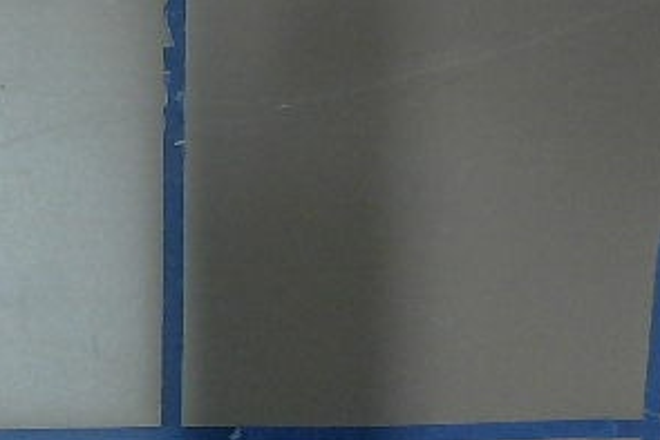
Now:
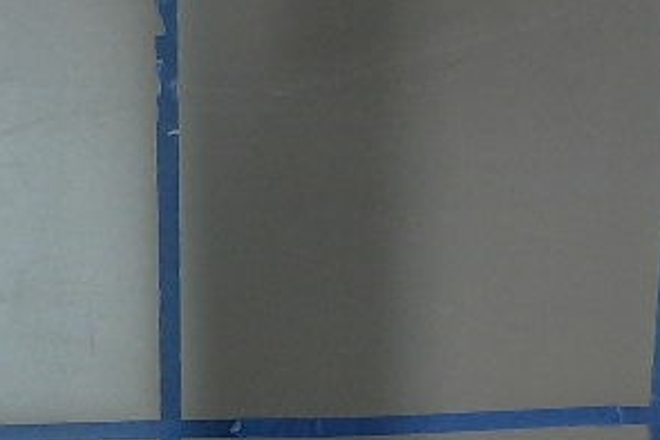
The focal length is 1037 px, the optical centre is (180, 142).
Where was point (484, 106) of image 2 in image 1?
[484, 121]
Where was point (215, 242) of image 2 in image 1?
[218, 251]
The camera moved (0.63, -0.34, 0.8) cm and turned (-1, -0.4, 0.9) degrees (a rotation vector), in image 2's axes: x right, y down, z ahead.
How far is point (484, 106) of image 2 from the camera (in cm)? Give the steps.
Match in image 1: (484, 121)
Lens distortion: small
With the camera's turn undone = (484, 121) rotated by (1, 0.4, -0.9) degrees = (492, 98)
Parallax in x = 492 - 484 = 8 px, too small to triangulate
Depth by eye ≈ 47.8 cm
